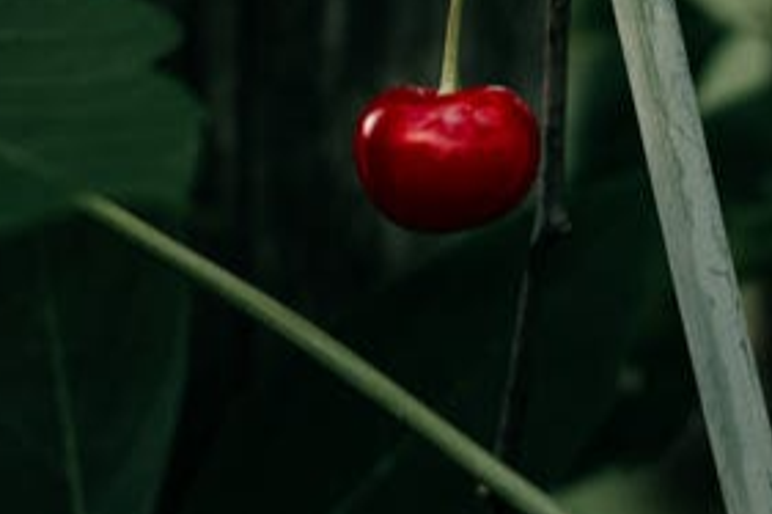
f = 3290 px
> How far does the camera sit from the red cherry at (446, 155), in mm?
372 mm.
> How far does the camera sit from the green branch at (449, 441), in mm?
354 mm.
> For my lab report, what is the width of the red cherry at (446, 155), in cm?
2.1 cm.
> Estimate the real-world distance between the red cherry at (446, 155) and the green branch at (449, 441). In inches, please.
1.4 in.
